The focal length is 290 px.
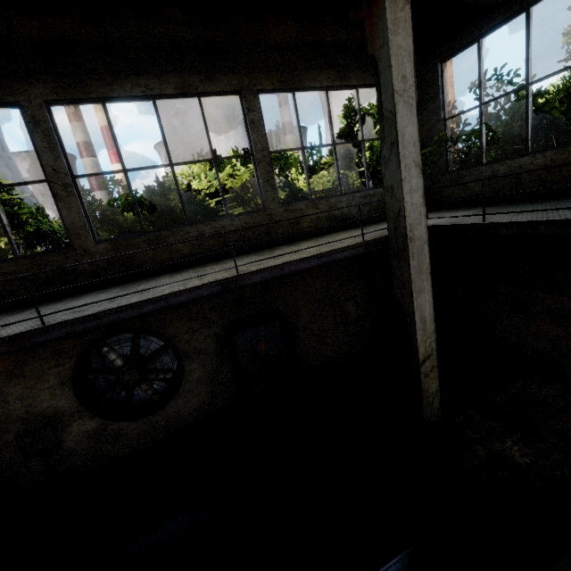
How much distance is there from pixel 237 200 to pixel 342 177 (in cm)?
859

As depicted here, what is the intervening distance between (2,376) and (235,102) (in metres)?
81.4

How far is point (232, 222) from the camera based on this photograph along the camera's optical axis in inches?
265

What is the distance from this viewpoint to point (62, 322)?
367cm

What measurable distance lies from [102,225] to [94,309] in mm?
15285

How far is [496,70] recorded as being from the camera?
7.48 m

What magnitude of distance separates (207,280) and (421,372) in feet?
14.4

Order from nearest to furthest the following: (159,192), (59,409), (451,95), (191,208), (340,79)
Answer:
1. (59,409)
2. (340,79)
3. (191,208)
4. (159,192)
5. (451,95)

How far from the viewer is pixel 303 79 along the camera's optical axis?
6824mm

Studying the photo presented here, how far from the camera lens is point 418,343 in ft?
17.7

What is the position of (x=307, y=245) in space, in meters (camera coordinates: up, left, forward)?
(0.86, -0.47, 6.20)

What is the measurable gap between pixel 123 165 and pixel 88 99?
1.25m

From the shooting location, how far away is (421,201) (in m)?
4.90

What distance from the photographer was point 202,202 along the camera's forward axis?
1238cm

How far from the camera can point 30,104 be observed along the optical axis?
5098 mm

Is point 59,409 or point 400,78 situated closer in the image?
point 400,78

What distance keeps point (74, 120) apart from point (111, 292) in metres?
82.7

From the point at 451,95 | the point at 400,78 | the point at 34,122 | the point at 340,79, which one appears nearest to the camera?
the point at 400,78

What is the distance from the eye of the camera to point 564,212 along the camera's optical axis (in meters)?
4.03

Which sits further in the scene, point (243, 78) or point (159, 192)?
point (159, 192)

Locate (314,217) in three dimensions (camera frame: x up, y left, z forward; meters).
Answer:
(1.79, -0.76, 7.48)

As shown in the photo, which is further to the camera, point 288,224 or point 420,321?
point 288,224

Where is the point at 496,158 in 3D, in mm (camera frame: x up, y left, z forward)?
(3604, -5982, 8094)
